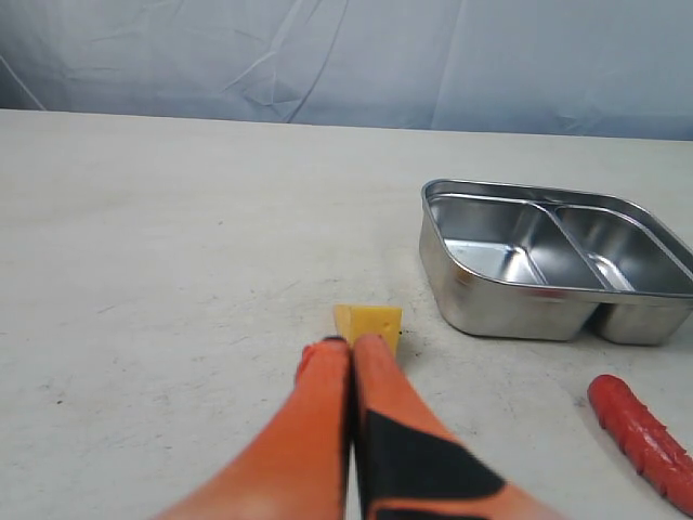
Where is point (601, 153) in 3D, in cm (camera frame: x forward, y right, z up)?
(77.8, 37.2, 11.9)

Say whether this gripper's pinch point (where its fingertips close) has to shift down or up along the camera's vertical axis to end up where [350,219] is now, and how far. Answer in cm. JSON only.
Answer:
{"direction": "up", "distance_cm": 4.7}

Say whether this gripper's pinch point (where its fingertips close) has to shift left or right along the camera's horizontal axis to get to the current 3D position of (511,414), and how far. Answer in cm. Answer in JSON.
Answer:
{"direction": "right", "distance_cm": 10.7}

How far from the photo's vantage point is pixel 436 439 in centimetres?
7.7

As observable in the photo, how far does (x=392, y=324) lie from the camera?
347mm

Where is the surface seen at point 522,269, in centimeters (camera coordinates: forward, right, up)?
(48.9, 16.3, -3.1)

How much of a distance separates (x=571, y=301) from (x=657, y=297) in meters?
0.063

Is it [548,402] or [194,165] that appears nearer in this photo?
[548,402]

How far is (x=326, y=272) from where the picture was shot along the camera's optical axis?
1.452ft

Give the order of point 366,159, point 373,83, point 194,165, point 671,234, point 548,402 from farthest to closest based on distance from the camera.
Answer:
point 373,83
point 366,159
point 194,165
point 671,234
point 548,402

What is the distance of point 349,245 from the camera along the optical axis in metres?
0.481

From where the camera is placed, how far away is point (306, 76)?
2.342ft

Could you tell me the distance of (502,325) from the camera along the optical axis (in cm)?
39.3

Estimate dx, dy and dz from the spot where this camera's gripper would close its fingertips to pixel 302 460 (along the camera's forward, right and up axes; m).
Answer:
(-0.049, -0.007, 0.002)

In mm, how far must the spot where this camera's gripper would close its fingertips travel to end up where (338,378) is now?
25

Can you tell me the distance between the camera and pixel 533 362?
392 mm

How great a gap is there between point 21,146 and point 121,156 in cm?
9.6

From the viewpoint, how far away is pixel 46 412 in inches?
11.81

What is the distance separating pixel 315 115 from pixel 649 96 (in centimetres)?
53.2

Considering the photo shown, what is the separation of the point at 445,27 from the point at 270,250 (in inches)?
17.22

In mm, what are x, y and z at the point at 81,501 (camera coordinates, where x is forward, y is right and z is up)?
(263, -128, -130)

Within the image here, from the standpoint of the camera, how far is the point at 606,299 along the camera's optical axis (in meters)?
0.380

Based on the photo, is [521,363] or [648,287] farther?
[648,287]

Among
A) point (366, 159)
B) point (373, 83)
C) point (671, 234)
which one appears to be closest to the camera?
point (671, 234)

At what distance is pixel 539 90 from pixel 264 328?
2.031ft

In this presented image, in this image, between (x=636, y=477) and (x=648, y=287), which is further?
(x=648, y=287)

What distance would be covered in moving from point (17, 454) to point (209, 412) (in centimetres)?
9.7
